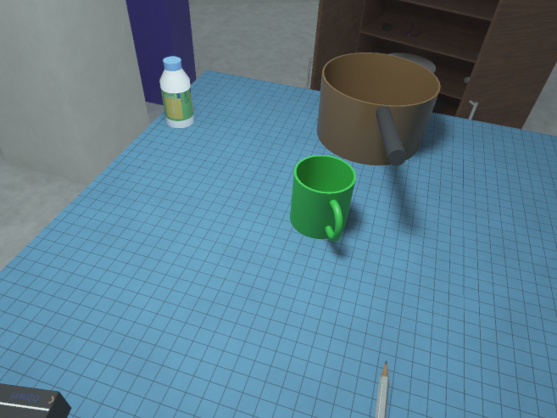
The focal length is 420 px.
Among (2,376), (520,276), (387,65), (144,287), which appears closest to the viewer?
(2,376)

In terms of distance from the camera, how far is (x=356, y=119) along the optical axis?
26.77 inches

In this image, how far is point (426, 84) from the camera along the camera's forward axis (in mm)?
759

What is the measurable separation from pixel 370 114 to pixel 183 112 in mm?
336

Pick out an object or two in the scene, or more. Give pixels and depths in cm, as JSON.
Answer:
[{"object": "bottle", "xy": [176, 94], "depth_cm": 74.3}, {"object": "mug", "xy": [321, 205], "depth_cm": 55.1}, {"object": "pot", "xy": [358, 119], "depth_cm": 67.8}]

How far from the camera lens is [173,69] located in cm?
72.3

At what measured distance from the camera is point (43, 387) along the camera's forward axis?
424 millimetres

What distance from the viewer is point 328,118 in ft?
2.376

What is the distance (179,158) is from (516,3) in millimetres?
1201

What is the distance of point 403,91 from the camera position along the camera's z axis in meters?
0.814

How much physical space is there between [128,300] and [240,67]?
7.901ft

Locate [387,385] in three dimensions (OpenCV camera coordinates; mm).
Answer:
(113, 184, 431)

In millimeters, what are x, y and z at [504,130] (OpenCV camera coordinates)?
(447, -156, 836)

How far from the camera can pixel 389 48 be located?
2154mm

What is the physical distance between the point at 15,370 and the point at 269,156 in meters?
0.476

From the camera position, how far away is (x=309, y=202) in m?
0.555

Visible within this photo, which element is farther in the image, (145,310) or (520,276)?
(520,276)

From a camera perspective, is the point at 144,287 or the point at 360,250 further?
the point at 360,250
